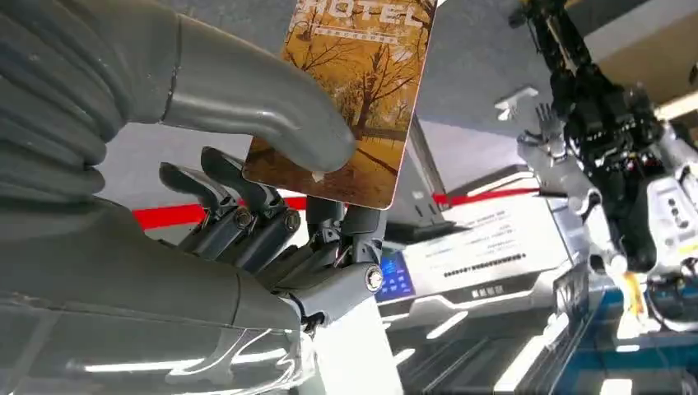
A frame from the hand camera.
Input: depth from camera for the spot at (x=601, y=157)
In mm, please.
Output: 1603
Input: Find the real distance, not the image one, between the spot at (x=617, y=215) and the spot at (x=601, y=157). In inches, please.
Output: 10.5
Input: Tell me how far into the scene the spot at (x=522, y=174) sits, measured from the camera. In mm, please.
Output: 6525
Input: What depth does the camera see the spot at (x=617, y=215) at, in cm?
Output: 154.1
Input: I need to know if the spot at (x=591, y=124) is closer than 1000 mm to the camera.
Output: no
